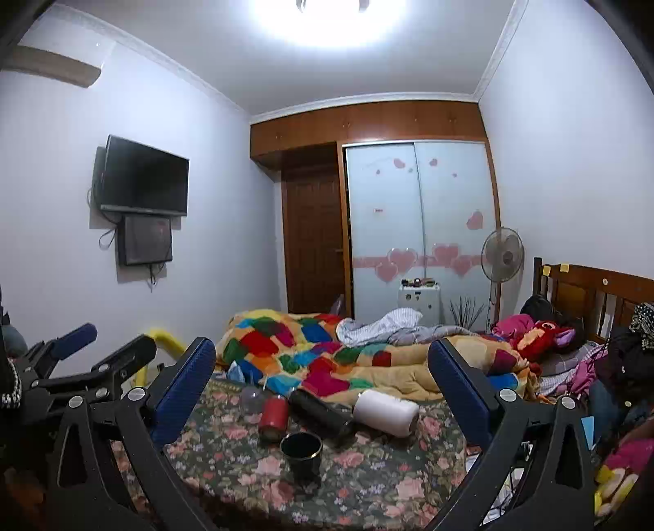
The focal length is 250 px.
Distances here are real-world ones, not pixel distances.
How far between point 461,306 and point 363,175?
158.8 centimetres

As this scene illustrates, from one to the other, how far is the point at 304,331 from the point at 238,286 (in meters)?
1.328

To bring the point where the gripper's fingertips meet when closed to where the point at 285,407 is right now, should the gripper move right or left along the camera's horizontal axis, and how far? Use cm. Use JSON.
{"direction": "left", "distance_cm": 8.0}

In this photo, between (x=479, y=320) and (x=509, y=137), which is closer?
(x=509, y=137)

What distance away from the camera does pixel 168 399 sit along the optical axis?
0.075 metres

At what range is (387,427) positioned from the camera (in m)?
0.437

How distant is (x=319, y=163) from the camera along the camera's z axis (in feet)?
9.779

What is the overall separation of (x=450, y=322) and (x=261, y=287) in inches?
80.79

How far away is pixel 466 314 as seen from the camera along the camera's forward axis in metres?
2.097

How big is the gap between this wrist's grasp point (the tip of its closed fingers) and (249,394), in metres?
0.519

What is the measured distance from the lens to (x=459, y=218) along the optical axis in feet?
6.816

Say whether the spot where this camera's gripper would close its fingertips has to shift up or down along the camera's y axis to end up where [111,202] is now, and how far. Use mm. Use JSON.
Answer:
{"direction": "up", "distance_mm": 403}

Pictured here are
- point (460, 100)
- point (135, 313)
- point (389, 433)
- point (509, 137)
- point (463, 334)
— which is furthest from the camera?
point (460, 100)

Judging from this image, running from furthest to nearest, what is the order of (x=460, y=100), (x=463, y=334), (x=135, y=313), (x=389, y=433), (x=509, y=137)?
1. (x=460, y=100)
2. (x=509, y=137)
3. (x=135, y=313)
4. (x=463, y=334)
5. (x=389, y=433)

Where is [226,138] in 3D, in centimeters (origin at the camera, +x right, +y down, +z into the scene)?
(-91.1, -129.8, 213.5)

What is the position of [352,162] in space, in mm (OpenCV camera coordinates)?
(333, -1072, 2343)

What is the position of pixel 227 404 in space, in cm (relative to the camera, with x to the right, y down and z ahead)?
(-25.9, 37.9, 60.8)

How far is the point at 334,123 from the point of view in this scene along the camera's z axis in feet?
7.572

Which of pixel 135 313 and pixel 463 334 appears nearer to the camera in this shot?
pixel 463 334

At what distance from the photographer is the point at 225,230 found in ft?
7.207

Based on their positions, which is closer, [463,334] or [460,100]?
[463,334]

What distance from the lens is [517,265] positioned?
1.517 metres

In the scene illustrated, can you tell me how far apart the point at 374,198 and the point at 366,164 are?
35.3cm

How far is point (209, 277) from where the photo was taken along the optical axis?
6.464 feet

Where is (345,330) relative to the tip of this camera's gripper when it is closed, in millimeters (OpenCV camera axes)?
(137, 282, 1176)

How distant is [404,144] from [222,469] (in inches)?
104.14

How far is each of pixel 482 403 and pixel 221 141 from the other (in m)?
2.558
